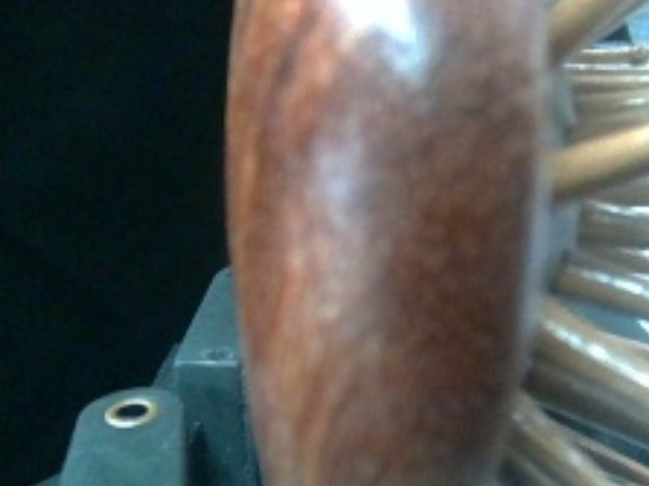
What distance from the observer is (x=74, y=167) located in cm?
112.0

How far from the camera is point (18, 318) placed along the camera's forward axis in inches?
45.29

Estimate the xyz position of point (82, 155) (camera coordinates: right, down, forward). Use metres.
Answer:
(-0.422, -0.151, 1.121)

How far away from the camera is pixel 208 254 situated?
4.161 feet

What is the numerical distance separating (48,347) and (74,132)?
0.40 m

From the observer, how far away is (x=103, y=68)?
109.2cm

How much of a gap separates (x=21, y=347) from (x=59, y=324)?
0.252 ft

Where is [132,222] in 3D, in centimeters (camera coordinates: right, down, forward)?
(-35.7, -3.7, 119.0)

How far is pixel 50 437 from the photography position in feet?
3.98

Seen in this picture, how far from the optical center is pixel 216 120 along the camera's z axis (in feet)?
3.94

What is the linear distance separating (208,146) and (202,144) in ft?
0.04

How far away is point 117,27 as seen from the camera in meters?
1.08

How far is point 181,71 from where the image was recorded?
1148 millimetres

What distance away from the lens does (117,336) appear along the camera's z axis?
1243 mm

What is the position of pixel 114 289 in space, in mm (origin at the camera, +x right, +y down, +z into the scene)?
(-398, 90, 1208)
